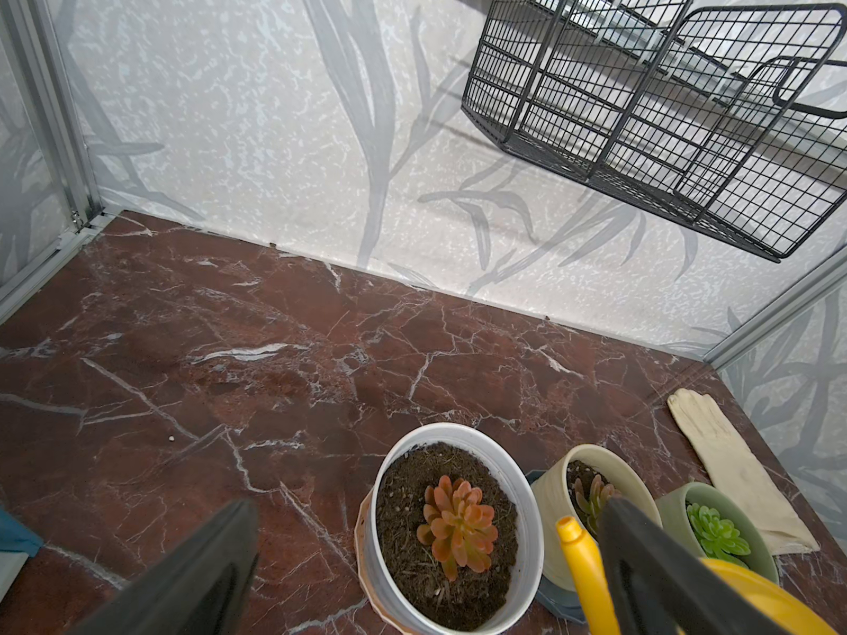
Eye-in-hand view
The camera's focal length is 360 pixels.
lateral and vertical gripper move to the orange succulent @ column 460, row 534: Right: 2.5 centimeters, down: 15.6 centimeters.
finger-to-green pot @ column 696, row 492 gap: 43.7 centimeters.
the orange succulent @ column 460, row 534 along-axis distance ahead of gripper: 9.7 centimeters.
